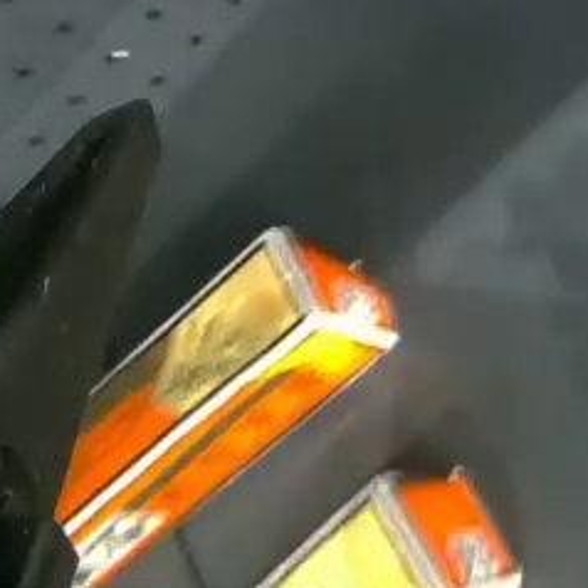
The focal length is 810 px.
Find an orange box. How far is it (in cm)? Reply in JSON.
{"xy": [285, 329], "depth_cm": 24.1}
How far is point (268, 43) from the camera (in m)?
0.34
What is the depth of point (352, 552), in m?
0.20
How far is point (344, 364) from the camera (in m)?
0.26
